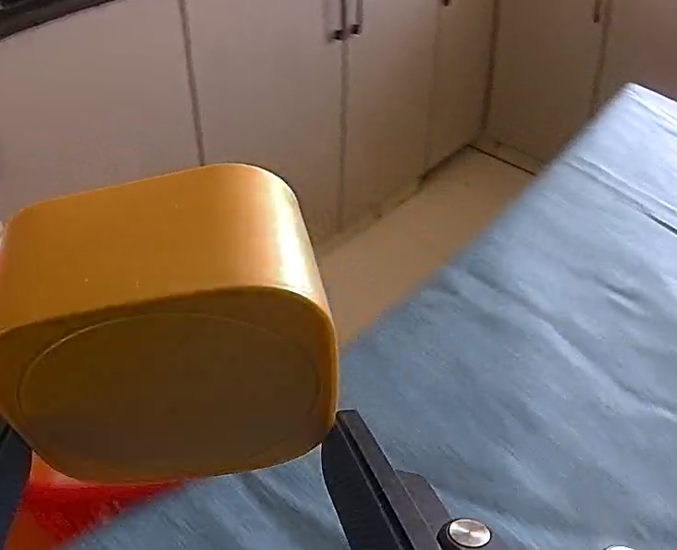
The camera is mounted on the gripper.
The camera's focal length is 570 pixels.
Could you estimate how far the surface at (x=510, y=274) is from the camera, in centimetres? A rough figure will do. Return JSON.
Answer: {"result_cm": 30}
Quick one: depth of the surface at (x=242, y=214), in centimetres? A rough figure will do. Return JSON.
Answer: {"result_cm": 9}
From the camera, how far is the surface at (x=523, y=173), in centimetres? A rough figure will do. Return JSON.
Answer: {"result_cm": 177}
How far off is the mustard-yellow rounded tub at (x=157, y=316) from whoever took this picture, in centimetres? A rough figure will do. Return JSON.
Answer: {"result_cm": 8}
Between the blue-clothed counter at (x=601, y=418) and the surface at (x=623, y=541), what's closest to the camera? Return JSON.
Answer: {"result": "surface at (x=623, y=541)"}
